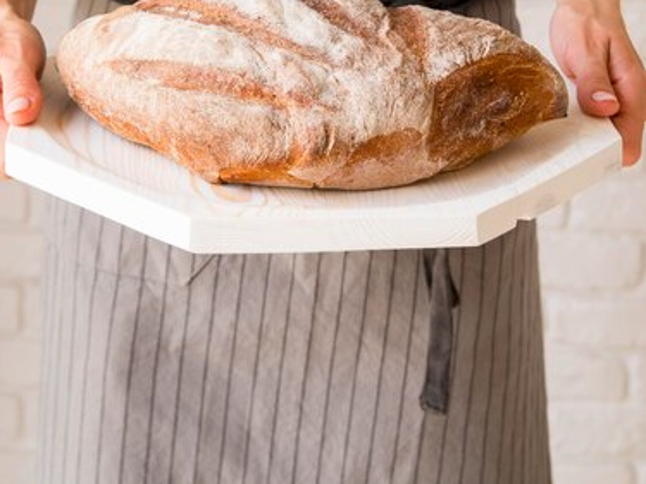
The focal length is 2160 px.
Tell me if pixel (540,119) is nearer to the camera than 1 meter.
no

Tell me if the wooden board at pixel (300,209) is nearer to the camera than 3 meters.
yes

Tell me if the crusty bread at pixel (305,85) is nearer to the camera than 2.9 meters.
yes

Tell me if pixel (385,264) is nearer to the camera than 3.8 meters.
yes

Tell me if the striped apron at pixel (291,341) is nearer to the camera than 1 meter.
no

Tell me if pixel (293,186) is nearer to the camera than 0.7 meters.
no

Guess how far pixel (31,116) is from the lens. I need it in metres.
1.4 meters from the camera.

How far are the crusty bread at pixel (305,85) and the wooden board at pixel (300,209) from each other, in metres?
Just about 0.1 meters.

